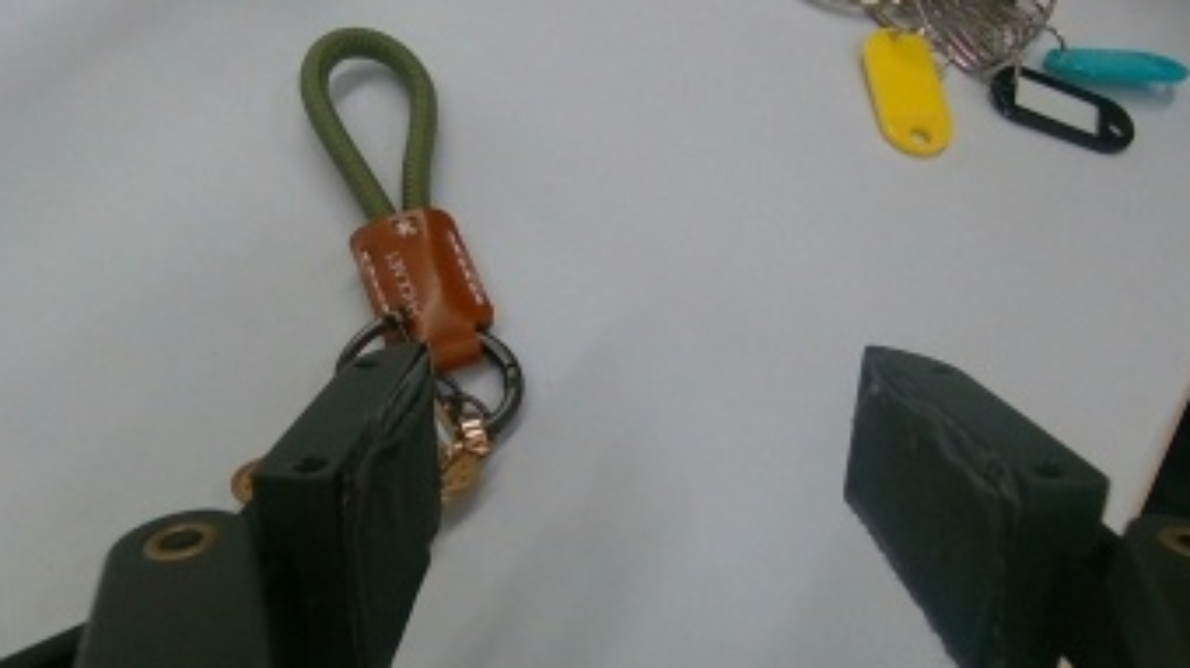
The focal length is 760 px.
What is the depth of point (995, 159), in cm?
22.8
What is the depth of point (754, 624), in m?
0.162
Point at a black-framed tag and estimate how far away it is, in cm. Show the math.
Location: (1055, 106)
Edges: (993, 85), (1132, 134)
Span in the image = √((1132 − 993)² + (134 − 85)²) = 147 px
Physical span ≈ 4.6 cm
Depth = focal length × physical span / span in the image = 760 × 4.6 / 147 = 23.8 cm
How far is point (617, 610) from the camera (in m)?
0.159
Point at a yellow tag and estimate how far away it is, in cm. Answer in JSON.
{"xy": [911, 106], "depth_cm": 22.7}
